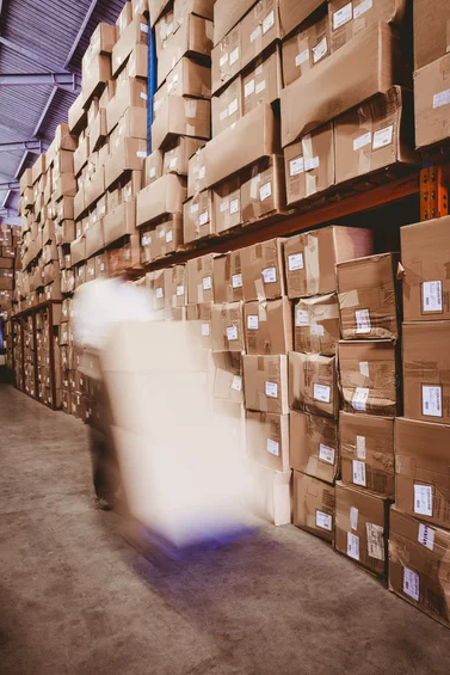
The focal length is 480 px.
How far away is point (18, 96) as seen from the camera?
9707mm

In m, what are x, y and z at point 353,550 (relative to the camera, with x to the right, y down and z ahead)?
(0.60, 0.98, 2.19)

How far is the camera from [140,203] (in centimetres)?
405

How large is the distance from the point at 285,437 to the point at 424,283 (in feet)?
3.93

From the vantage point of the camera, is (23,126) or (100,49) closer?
(100,49)

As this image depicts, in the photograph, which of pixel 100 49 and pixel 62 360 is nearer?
pixel 100 49

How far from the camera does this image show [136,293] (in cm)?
434

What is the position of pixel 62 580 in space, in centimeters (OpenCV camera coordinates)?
(-74, 110, 214)

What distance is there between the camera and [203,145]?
3.52 meters

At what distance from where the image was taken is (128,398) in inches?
93.9

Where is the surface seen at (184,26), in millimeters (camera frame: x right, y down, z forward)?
(-288, -2197, 3403)

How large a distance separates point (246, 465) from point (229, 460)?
0.12 metres

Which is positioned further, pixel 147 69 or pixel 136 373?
pixel 147 69

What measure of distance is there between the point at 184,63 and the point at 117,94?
132 cm

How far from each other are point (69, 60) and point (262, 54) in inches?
269

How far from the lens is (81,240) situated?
564cm

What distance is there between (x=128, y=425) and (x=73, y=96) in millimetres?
9063

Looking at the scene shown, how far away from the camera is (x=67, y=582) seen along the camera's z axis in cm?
212

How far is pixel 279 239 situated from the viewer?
2.62 metres

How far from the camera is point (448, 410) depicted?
1749 millimetres

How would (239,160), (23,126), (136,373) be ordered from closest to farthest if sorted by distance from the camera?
(136,373)
(239,160)
(23,126)

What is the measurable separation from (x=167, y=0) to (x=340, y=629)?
4.27 m

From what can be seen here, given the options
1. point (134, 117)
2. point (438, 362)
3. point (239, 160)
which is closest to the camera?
point (438, 362)
